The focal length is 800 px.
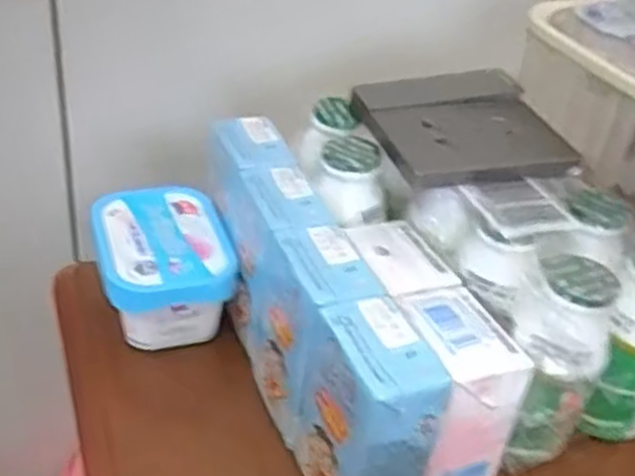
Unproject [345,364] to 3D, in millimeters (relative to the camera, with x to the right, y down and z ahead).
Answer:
(10, 45, 284)

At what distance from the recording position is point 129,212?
1.352 ft

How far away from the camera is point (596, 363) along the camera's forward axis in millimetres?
328

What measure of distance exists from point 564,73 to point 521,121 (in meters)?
0.101

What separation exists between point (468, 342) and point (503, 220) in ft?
0.217

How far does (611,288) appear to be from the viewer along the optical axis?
321 mm

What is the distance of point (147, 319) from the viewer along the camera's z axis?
37.8cm

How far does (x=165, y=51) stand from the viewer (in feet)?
1.890

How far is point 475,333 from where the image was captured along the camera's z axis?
31.9 centimetres

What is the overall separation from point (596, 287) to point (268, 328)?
0.462ft

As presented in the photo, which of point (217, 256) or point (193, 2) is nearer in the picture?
point (217, 256)

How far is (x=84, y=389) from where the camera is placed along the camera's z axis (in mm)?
380

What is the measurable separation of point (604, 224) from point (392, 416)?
0.155 metres

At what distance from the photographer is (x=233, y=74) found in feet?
1.985

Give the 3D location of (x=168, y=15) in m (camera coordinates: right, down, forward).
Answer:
(-0.103, -0.154, 0.548)

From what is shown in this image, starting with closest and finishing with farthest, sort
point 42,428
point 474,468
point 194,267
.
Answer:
point 474,468 → point 194,267 → point 42,428

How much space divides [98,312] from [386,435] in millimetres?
190

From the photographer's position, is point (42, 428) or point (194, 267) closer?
point (194, 267)

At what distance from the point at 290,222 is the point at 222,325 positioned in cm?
8.5

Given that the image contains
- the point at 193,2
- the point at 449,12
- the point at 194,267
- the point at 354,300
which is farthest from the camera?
the point at 449,12

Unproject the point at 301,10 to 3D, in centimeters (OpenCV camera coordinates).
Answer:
(-1.1, -16.3, 57.1)

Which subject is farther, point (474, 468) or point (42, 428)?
point (42, 428)

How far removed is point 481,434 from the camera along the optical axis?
0.326 meters
